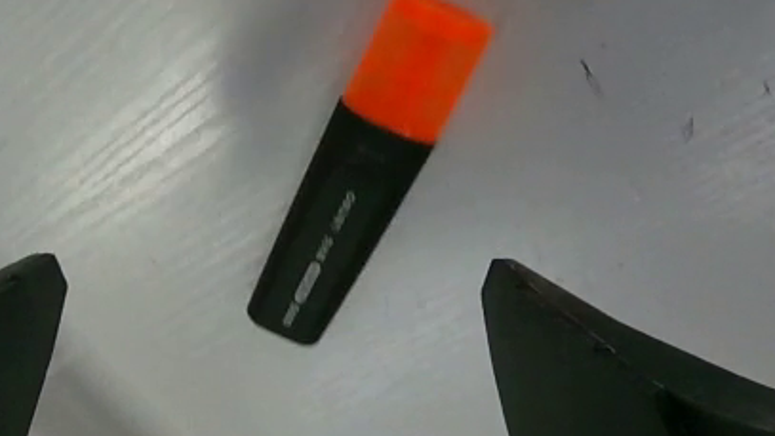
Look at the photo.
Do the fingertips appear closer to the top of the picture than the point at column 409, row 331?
Yes.
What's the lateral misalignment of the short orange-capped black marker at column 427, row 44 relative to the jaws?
Right by 3.7cm.
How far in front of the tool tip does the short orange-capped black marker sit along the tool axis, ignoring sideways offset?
Roughly 6.1cm.
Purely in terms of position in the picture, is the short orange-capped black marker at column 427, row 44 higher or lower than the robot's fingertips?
Higher.
